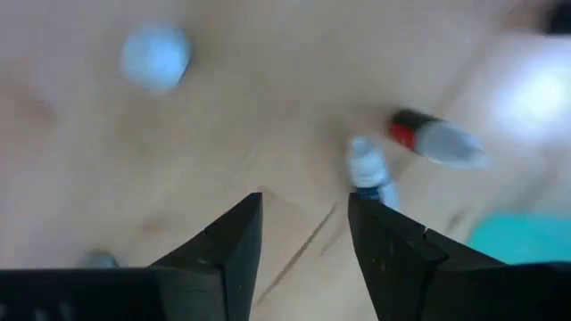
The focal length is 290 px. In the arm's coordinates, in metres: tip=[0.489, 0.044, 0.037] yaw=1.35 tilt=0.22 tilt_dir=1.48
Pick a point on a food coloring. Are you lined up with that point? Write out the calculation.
Food coloring: at (370, 174)
Going straight down, the gripper lands at: (285, 169)
Offset right in the picture: about 0.044 m
Offset up in the picture: about -0.003 m
Picture right, in the arm's axes = (cos(yaw), sin(yaw)) = (cos(1.35), sin(1.35)) = (0.219, 0.976)
Picture up, in the arm's axes = (-sin(yaw), cos(yaw)) = (-0.976, 0.219)
Move = offset right * picture right + offset up * picture up = 0.044 * (0.219, 0.976) + (-0.003) * (-0.976, 0.219) = (0.013, 0.042) m
Goal = tip + move = (0.489, 0.044) + (0.013, 0.042) = (0.502, 0.086) m
Length of the move = sqrt(0.013^2 + 0.042^2) = 0.044 m
Lined up (within 0.02 m)? 0.044 >= 0.02, so no
